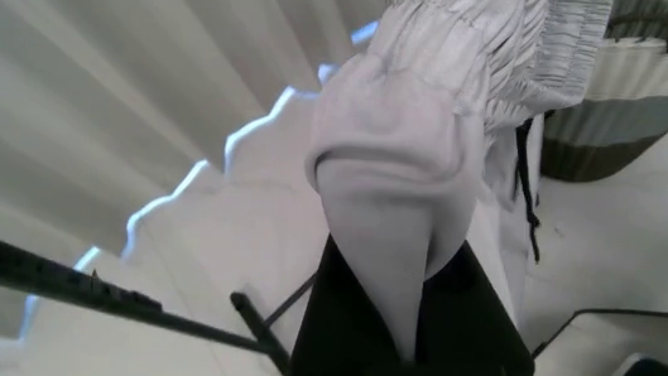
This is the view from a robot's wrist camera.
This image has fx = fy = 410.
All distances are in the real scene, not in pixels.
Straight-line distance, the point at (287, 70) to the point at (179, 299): 0.783 metres.
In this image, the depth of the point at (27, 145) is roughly 1.027 metres.
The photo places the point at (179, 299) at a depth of 1.197 metres.
